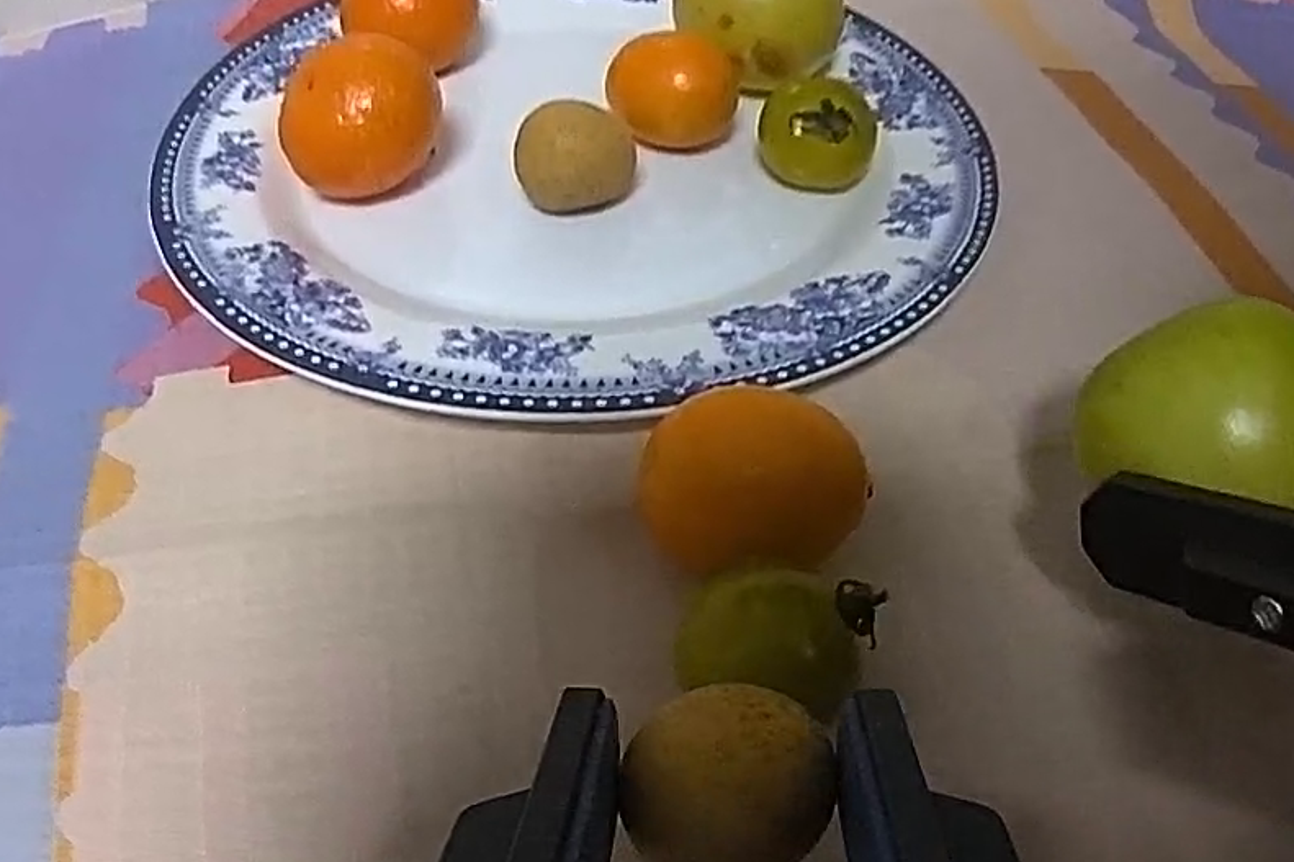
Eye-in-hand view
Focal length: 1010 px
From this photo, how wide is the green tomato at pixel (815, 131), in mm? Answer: Best guess: 30mm.
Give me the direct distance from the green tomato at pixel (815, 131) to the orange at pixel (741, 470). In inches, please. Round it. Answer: approx 4in
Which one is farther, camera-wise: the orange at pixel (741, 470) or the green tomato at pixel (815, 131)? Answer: The green tomato sits farther back.
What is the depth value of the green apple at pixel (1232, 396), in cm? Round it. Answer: Estimated at 14cm.
